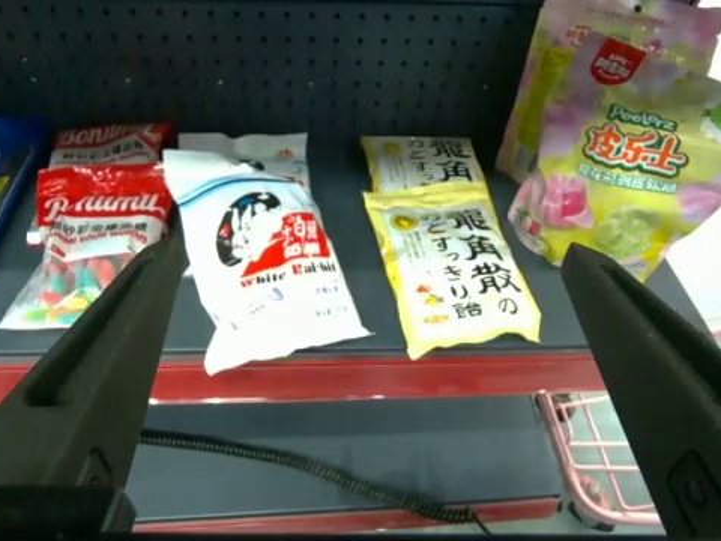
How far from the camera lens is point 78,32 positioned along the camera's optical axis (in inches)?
18.17

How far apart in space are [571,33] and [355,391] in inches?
15.12

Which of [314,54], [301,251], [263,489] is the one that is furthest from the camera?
[263,489]

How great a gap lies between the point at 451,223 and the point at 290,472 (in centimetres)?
43.8

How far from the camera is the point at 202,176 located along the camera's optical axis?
0.418 meters

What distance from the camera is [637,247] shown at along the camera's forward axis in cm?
46.3

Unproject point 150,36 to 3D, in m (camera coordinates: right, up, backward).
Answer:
(-0.204, 0.225, -0.472)

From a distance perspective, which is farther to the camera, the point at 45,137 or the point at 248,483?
the point at 248,483

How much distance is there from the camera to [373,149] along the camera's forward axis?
1.828 ft

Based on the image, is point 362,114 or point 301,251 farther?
point 362,114

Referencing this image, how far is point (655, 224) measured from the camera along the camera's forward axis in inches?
17.55

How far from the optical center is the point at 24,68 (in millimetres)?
478

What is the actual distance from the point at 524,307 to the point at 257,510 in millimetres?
468

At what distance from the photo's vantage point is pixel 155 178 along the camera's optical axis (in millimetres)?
459

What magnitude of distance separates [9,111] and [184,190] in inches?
10.30

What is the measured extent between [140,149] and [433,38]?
0.317m

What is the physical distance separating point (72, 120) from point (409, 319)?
0.420 meters

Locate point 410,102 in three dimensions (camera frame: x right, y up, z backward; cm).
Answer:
(5.4, 18.5, -55.8)

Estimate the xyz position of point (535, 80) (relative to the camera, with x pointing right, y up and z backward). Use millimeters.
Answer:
(170, 186, -499)

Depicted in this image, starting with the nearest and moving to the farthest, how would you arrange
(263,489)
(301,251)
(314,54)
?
(301,251) < (314,54) < (263,489)

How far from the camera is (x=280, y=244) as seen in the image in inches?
16.06

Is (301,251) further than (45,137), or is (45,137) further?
(45,137)

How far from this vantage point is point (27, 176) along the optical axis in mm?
491
